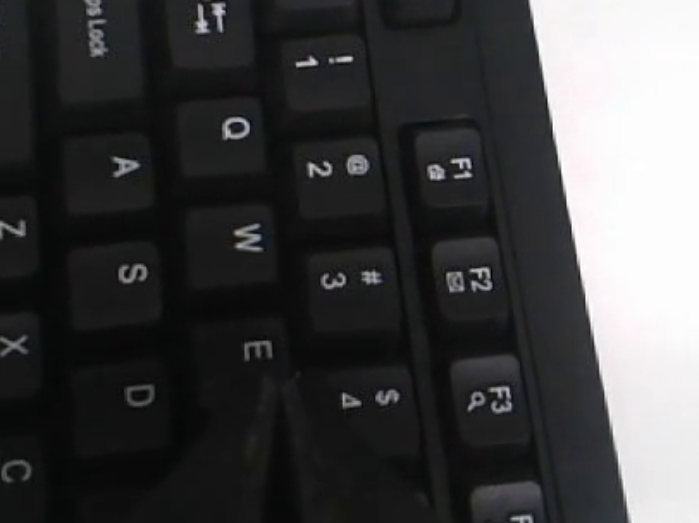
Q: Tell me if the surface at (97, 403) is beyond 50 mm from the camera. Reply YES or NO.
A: YES.
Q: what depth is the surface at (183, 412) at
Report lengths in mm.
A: 127 mm.
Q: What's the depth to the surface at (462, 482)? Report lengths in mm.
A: 130 mm.
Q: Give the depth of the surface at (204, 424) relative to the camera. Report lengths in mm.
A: 127 mm.
